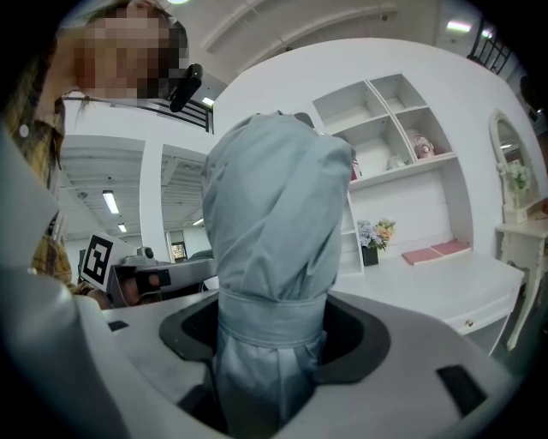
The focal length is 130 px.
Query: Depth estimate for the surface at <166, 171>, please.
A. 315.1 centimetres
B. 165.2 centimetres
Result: B
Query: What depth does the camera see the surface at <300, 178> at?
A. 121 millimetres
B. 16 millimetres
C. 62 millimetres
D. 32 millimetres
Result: C
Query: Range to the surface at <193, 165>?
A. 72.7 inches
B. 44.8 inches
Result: A
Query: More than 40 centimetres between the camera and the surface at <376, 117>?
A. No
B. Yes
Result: B
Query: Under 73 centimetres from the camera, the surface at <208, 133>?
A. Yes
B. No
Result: B
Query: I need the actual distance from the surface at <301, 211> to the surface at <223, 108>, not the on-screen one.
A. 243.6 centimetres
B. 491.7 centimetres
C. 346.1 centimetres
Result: A
